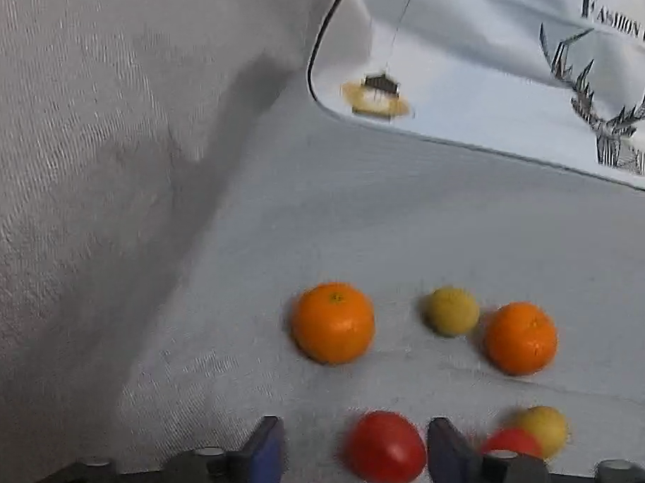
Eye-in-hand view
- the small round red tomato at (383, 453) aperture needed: 3.3 cm
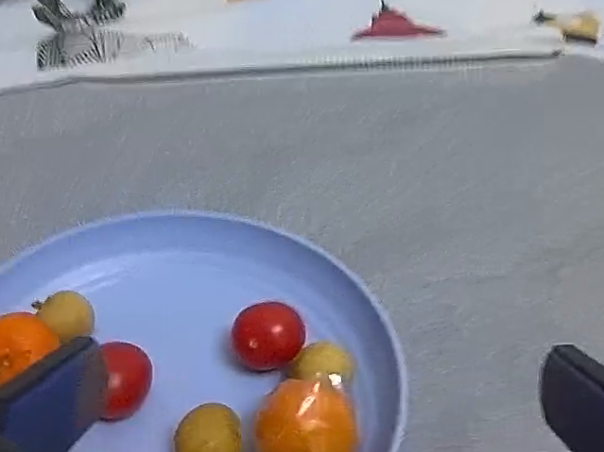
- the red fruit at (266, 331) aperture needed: 3.0 cm
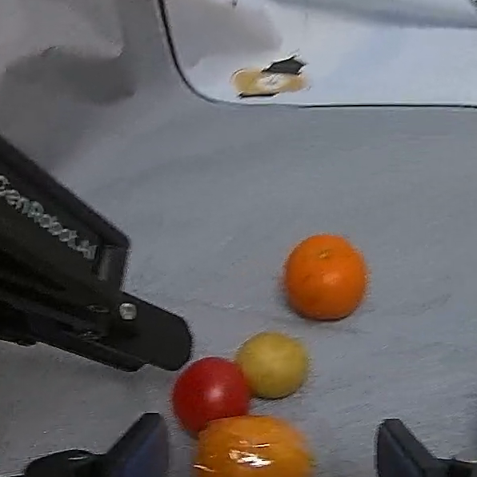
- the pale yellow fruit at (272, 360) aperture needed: 2.6 cm
